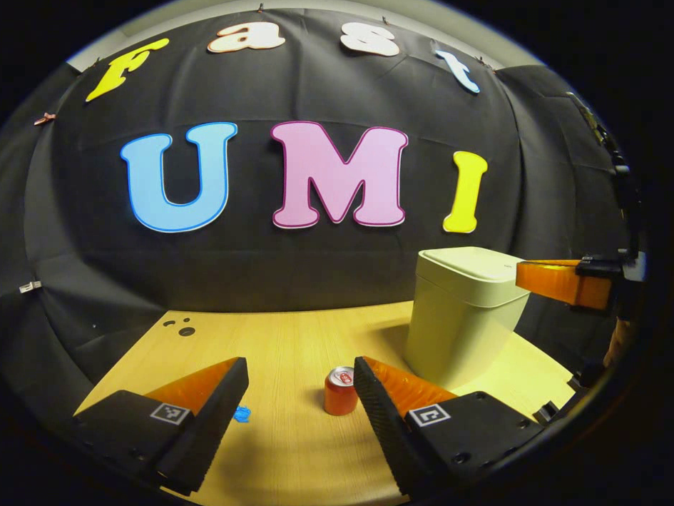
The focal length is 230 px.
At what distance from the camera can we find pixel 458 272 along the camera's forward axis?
1.005 feet

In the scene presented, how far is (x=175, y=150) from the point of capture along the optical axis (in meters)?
0.421

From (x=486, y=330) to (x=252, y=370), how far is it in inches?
18.76

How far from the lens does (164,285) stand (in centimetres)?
55.1

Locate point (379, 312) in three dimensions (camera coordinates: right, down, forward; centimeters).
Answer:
(14.7, 22.2, 72.7)

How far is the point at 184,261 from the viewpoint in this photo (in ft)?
1.783

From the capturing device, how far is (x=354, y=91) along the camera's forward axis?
1.568ft

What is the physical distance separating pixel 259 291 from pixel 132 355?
44.5 centimetres

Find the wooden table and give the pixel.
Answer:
(284, 453)

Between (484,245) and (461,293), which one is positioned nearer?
(461,293)

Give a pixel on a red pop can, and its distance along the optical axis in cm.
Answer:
[339,390], 28.9 cm

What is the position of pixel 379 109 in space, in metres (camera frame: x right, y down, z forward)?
(0.135, -0.442, 0.505)

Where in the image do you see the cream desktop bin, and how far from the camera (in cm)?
(461, 317), 30.3 cm

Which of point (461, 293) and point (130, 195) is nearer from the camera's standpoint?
point (461, 293)

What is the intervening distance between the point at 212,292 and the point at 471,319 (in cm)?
66.8

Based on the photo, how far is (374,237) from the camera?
2.080ft

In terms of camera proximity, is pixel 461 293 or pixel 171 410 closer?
pixel 171 410

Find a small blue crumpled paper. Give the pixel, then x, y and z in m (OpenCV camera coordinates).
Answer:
[242,413], at (-0.155, 0.335, 0.292)

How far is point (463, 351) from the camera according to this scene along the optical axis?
307mm

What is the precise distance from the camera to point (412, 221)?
631mm

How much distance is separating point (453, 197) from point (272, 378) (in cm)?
74.1
